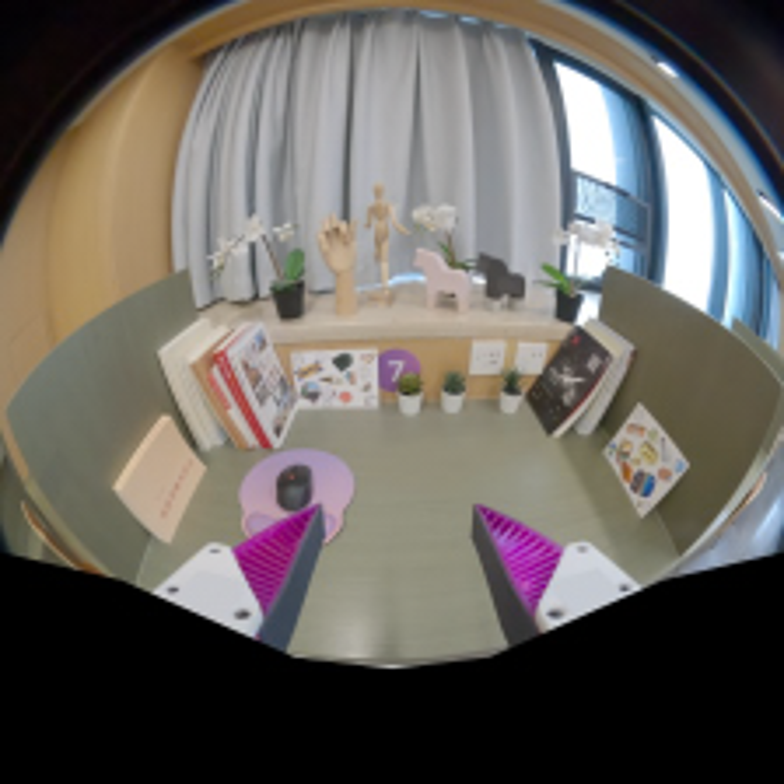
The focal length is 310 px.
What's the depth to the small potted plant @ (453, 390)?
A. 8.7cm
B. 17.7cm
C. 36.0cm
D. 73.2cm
D
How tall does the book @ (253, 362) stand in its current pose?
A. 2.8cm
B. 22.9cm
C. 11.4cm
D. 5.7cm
B
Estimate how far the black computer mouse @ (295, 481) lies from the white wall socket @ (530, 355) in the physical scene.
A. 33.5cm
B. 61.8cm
B
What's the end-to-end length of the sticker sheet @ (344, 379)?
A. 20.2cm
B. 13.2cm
A
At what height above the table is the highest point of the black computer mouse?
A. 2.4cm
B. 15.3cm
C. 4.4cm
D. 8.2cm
C
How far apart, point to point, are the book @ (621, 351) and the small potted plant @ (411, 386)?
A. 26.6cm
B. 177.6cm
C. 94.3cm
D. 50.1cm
D
